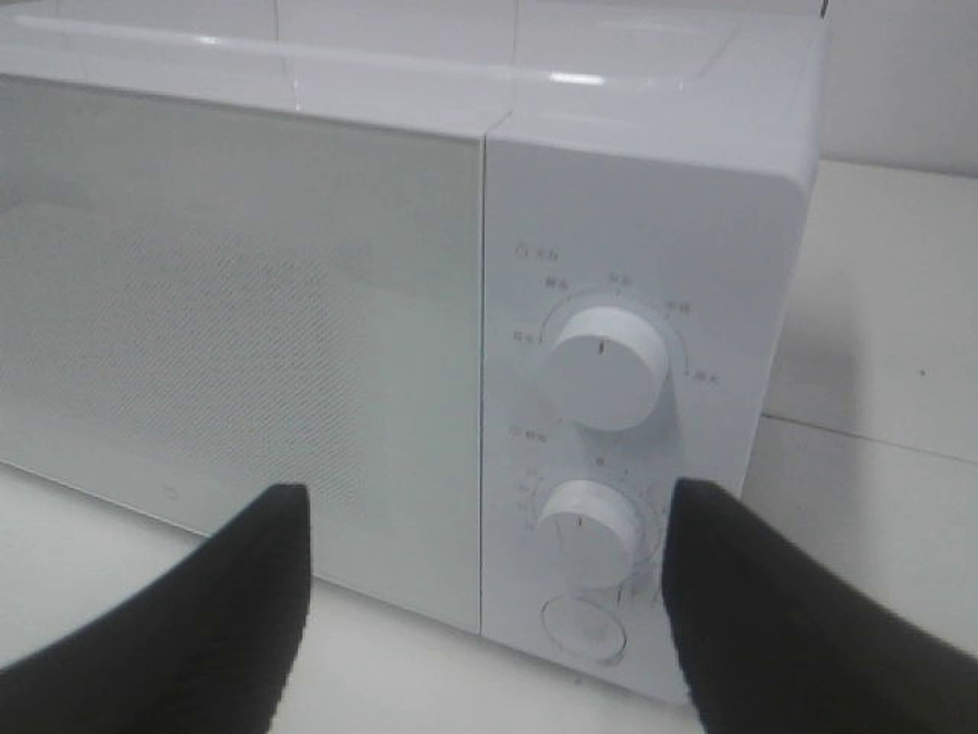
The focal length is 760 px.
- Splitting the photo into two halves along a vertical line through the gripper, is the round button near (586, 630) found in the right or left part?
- Right
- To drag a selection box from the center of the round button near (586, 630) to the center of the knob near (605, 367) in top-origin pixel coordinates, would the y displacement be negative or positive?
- Negative
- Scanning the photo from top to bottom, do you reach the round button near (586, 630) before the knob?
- No
